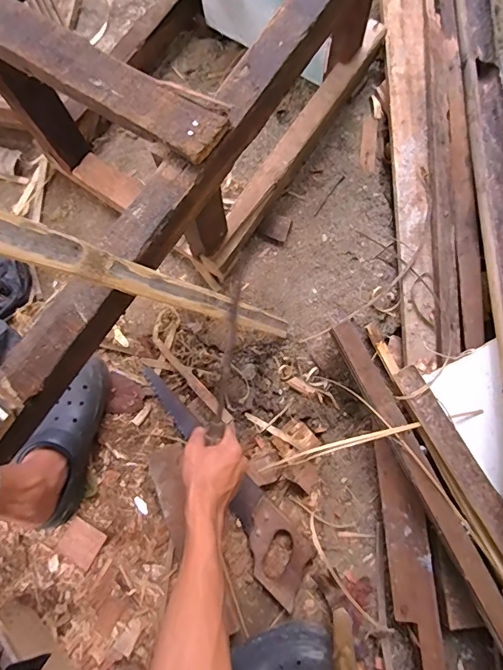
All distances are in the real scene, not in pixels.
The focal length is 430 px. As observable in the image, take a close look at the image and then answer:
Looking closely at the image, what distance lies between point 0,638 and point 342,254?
2.611 feet

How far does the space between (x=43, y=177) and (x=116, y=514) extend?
63.8 cm

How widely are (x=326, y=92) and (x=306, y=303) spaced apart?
375 millimetres

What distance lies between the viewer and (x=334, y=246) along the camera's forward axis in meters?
0.786

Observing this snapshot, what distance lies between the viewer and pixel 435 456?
24.57 inches

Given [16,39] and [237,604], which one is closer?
[16,39]

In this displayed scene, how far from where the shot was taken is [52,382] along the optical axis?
1.414ft

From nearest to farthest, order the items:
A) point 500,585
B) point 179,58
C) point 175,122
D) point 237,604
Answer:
1. point 175,122
2. point 500,585
3. point 237,604
4. point 179,58

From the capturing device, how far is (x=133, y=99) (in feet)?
1.483

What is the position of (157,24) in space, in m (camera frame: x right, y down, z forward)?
(-0.179, -0.593, 0.807)

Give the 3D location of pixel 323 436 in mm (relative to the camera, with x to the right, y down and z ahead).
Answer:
(121, 169, 731)

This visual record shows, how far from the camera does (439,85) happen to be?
76.1 cm

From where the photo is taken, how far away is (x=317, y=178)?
815mm

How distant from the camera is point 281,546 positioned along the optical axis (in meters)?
0.709

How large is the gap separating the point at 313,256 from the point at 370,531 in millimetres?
468

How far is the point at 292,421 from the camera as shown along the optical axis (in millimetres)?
732

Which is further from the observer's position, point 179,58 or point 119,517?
point 179,58

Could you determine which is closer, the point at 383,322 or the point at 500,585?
the point at 500,585

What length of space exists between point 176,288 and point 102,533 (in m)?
0.474

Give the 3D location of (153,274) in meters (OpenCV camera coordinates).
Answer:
(-0.103, -0.065, 0.458)

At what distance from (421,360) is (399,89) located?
0.499 m

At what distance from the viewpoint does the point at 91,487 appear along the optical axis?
74.0 cm

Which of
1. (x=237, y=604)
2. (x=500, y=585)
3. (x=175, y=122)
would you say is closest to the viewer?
(x=175, y=122)
